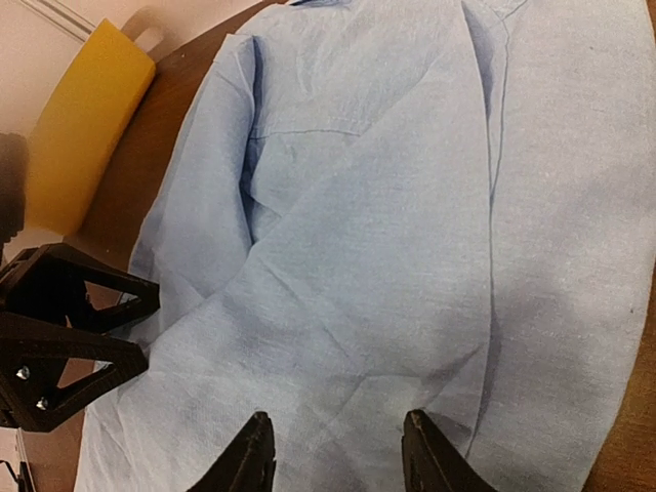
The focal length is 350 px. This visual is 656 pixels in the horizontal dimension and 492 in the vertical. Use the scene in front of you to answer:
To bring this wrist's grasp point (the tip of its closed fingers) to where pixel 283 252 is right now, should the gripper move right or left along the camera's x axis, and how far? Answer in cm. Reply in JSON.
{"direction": "left", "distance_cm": 2.1}

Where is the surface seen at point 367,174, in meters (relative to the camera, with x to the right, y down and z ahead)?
(0.012, -0.025, 0.124)

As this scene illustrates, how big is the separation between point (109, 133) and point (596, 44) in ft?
1.600

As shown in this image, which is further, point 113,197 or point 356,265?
point 113,197

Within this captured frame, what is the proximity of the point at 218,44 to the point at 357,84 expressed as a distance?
0.813 feet

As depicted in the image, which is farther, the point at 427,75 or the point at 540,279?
the point at 427,75

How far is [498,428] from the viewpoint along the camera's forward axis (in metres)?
0.079

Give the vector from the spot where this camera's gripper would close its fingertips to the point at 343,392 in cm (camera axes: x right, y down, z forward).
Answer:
(0.2, -0.8, 1.1)

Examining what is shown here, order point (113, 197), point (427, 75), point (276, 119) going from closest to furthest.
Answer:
point (427, 75), point (276, 119), point (113, 197)

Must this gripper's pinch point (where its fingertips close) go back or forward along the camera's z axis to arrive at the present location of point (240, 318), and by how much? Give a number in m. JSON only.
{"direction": "forward", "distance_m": 0.039}

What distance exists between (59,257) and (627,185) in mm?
265

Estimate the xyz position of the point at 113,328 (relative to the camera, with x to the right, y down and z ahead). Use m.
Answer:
(-0.141, 0.054, 0.188)

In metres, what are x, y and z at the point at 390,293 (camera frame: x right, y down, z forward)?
(0.018, 0.015, 0.106)

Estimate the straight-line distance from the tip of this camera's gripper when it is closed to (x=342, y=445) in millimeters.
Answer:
10

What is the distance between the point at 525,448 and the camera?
2.89 inches

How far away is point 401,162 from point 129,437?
187 mm

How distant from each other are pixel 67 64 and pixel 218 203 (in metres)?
0.592

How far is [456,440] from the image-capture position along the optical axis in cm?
8.3

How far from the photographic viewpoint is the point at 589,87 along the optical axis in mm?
95

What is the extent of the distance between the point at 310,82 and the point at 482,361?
0.153 metres

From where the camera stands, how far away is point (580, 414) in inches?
2.68

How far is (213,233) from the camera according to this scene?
16.0 cm

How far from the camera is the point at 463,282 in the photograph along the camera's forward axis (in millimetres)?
94

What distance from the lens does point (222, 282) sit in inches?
5.85

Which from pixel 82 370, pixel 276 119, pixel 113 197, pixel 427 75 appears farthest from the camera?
pixel 113 197

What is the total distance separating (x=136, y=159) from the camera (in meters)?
0.319

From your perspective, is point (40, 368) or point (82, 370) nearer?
point (40, 368)
